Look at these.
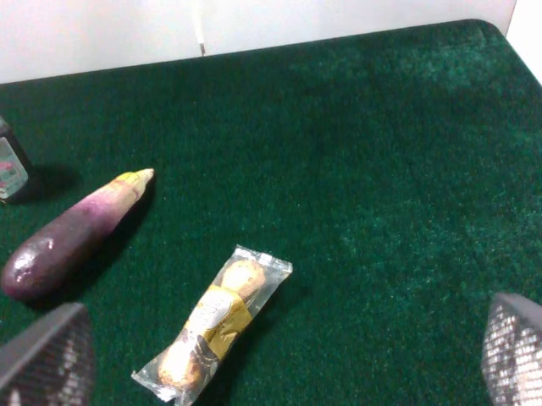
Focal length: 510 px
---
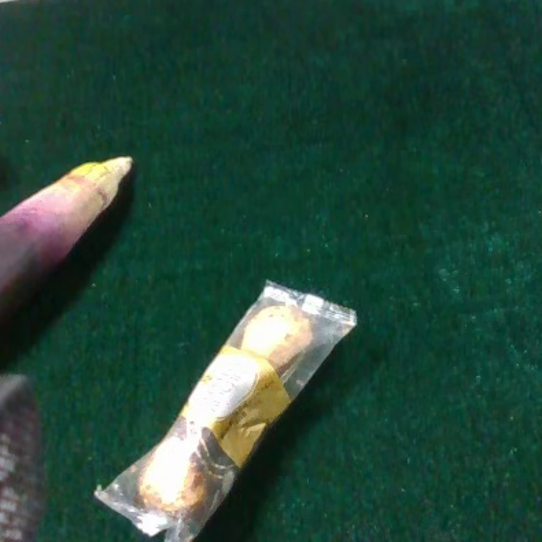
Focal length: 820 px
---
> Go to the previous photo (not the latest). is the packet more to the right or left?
Left.
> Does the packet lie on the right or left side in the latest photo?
Left.
